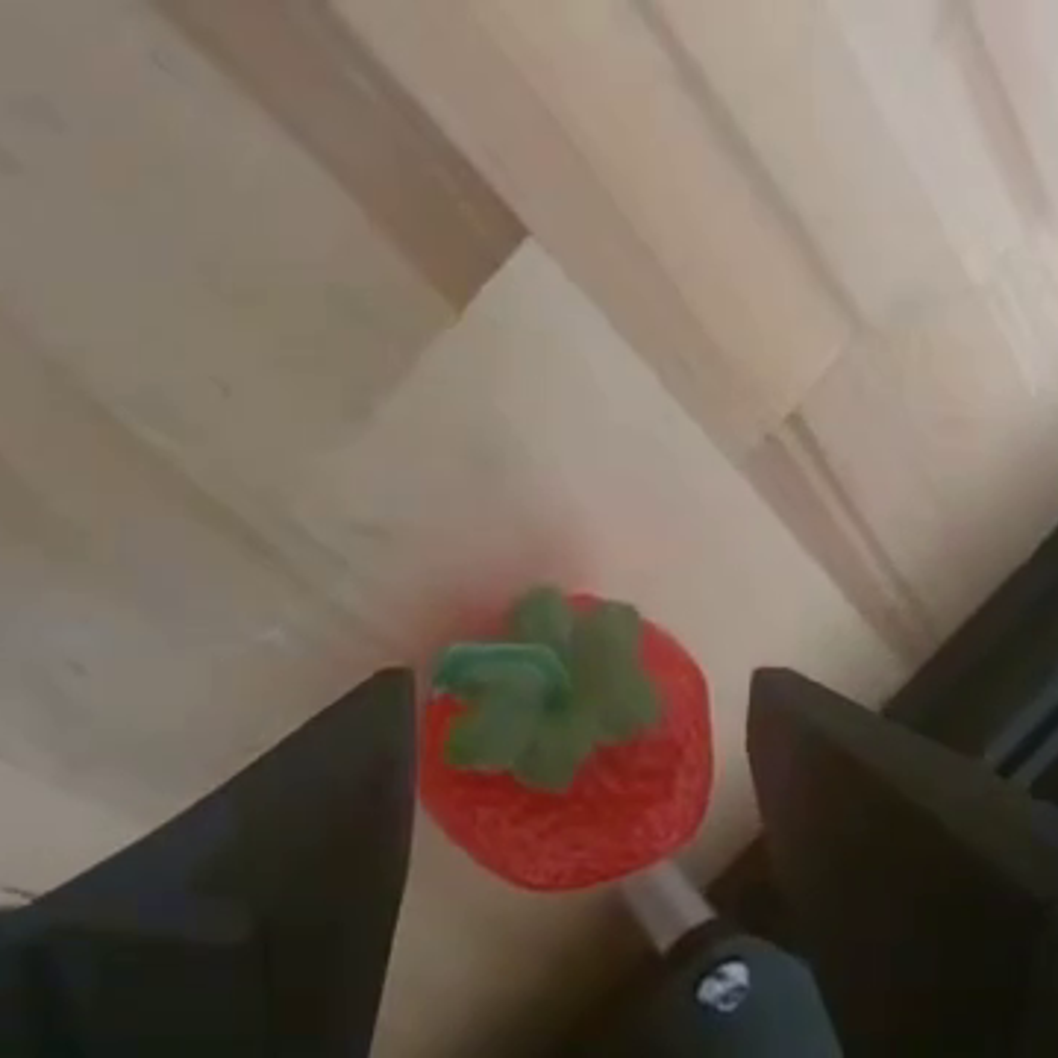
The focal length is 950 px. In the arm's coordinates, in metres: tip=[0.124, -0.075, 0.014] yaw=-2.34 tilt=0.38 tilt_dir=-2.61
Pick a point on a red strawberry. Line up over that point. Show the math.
Red strawberry: pixel (571, 771)
Spot straight below the gripper: (577, 670)
Error right in the picture ≈ -0.003 m
Error up in the picture ≈ -0.010 m
Picture right, in the arm's axes = (cos(yaw), sin(yaw)) = (cos(-2.34), sin(-2.34)) = (-0.696, -0.718)
Picture up, in the arm's axes = (-sin(yaw), cos(yaw)) = (0.718, -0.696)
Move = error right * picture right + error up * picture up = -0.003 * (-0.696, -0.718) + (-0.010) * (0.718, -0.696) = (-0.005, 0.009) m
Goal = tip + move = (0.124, -0.075) + (-0.005, 0.009) = (0.119, -0.066) m
Distance to move = sqrt((-0.005)^2 + 0.009^2) = 0.010 m
Lined up already (within 0.02 m)? 0.010 < 0.02, so yes
